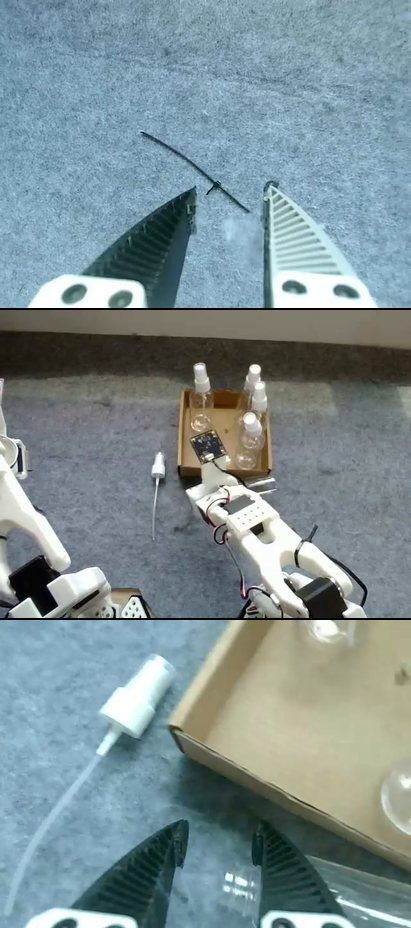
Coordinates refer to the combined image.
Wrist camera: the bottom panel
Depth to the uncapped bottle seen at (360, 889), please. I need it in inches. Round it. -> About 5 in.
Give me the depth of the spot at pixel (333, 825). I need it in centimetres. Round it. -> The camera is 12 cm from the spot at pixel (333, 825).
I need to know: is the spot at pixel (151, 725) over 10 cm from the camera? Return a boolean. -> True
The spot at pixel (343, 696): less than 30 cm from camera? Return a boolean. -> True
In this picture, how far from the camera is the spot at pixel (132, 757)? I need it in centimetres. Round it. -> It's about 16 cm away.
